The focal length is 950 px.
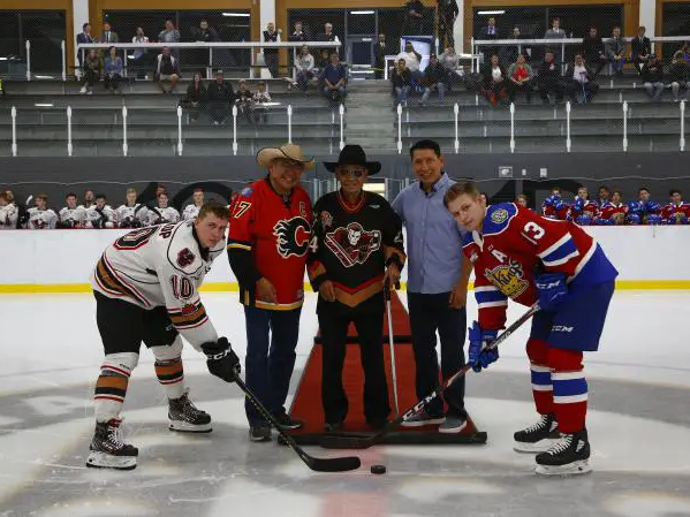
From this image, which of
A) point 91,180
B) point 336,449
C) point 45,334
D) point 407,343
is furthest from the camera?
point 91,180

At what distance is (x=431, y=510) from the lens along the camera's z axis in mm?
3076

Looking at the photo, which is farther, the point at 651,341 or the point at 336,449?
the point at 651,341

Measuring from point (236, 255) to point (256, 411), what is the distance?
26.6 inches

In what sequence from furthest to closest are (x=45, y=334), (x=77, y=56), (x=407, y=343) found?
1. (x=77, y=56)
2. (x=45, y=334)
3. (x=407, y=343)

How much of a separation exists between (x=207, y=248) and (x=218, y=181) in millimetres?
7660

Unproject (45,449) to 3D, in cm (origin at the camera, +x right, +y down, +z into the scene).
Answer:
(-123, 78, 390)

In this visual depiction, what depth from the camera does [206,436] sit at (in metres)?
4.10

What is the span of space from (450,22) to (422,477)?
1282cm

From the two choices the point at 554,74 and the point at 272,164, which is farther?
the point at 554,74

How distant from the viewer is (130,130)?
12.1 meters

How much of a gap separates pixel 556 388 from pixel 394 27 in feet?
52.4

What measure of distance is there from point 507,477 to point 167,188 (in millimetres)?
8425

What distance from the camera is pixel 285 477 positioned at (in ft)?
11.3

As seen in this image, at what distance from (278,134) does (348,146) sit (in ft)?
27.1

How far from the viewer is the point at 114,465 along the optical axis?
11.7 feet

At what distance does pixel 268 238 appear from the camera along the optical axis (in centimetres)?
395

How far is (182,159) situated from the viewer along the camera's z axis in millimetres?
11951

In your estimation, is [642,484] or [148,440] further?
[148,440]

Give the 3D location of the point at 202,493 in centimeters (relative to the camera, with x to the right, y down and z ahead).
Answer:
(-49, 81, 327)

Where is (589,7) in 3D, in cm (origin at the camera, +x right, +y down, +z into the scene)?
(494, -508, 1917)

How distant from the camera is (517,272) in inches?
140

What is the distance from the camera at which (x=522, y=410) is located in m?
4.60
